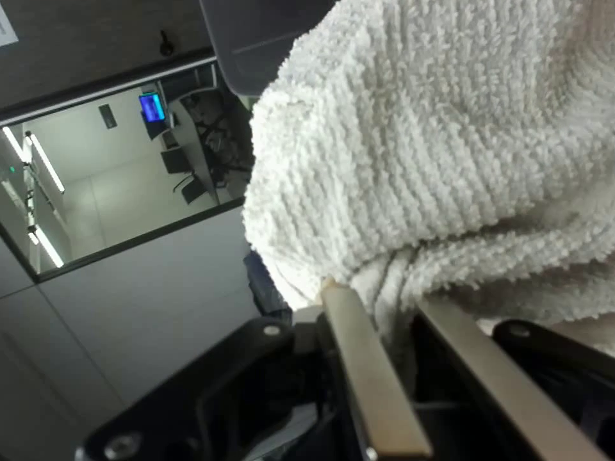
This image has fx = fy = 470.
please estimate depth for the point at x=195, y=53
Give it in meters. Roughly is fine.
=> Around 3.1 m
Is the white towel at x=442, y=148 in excess of 0.29 m from the lens? Write 1 for yes and 0 for no.
=> 0
Kindly provide the distance between the point at x=519, y=182 and the point at x=234, y=202. Give it in meters. Roughly is fine.
=> Around 4.1 m
From the camera's point of view, is the point at x=230, y=36 more than 1.7 m away? Write 1 for yes and 0 for no.
=> 0
Please tell me the depth of the point at x=156, y=107 as seen from the camera. Give it in meters. Roughly is fine.
=> Around 3.3 m
How much farther from the viewer is the point at x=173, y=317 than the point at x=519, y=182? Give it in meters. Roughly is fine.
=> Around 4.1 m
Guess how far the point at x=234, y=202 is from the lens. Give it in meters. Roughly is fine.
=> Around 4.1 m
